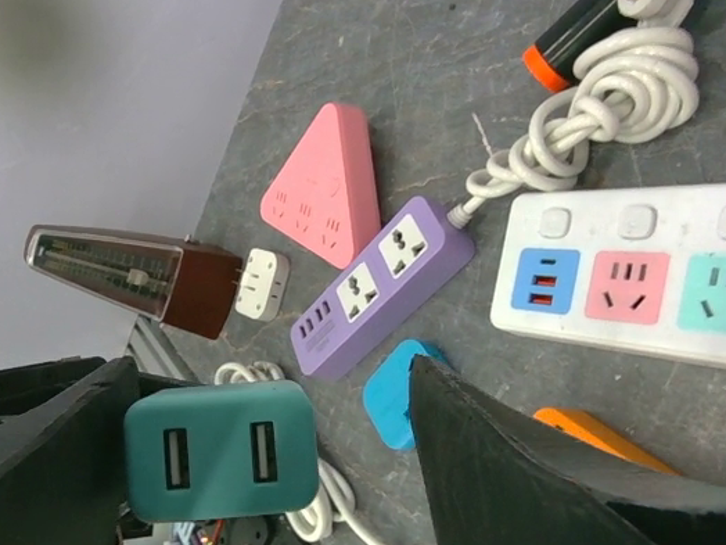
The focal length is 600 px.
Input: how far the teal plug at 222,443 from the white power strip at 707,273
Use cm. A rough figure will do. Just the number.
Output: 24
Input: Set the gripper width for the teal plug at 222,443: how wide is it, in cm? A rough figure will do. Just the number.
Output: 3
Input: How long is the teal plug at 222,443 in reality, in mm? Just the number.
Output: 39
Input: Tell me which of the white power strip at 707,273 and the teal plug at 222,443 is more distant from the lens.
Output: white power strip
